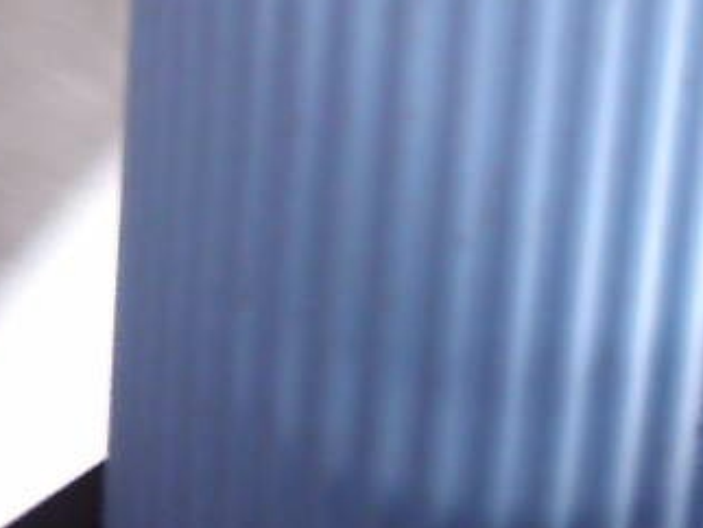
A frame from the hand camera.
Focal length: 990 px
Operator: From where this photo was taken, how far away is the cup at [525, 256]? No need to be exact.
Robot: 6 centimetres
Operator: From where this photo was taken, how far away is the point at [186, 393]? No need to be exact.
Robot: 7 centimetres
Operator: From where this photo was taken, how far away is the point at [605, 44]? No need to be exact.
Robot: 6 centimetres
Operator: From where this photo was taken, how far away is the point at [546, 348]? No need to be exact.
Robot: 6 centimetres
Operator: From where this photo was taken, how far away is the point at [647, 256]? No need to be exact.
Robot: 6 centimetres
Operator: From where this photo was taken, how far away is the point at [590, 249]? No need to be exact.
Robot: 6 centimetres
